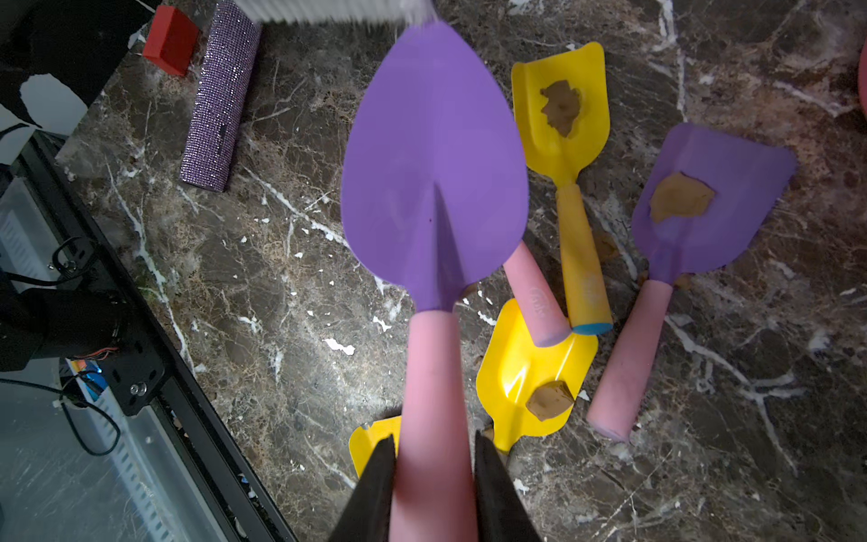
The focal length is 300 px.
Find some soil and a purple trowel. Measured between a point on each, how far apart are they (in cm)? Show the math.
Soil: at (561, 108), depth ≈ 23.5 cm
Purple trowel: at (434, 155), depth ≈ 10.5 cm
Gap in the image plane ≈ 13.0 cm
Depth gap = 23.5 − 10.5 = 13.0 cm
Distance = √(gap in the image plane² + depth gap²) = √(13.0² + 13.0²) = 18.4 cm
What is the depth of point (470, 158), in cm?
10.4
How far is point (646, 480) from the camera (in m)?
0.210
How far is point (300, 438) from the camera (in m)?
0.276
